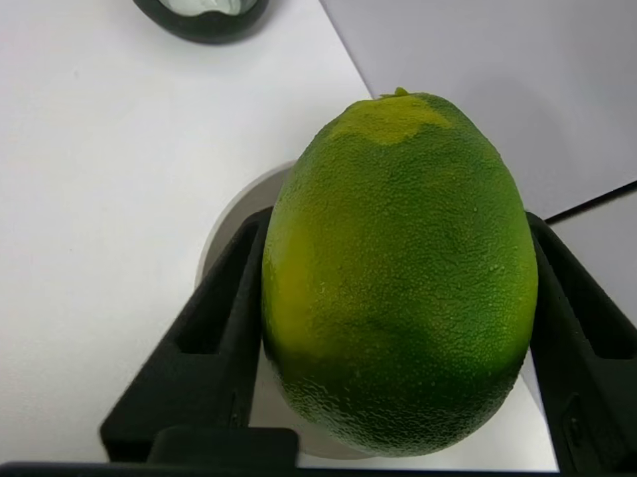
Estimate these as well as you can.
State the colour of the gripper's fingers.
Black

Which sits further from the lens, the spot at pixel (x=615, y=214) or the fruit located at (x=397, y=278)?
The farther one is the spot at pixel (x=615, y=214).

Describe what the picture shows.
A black gripper holds a green citrus fruit with yellowish patches above a white surface, with a round grey shape beneath it and part of a dark-rimmed object at the top edge.

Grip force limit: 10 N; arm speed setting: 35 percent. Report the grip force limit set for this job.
The grip force limit is 10 N.

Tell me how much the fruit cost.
Can't tell from the photo

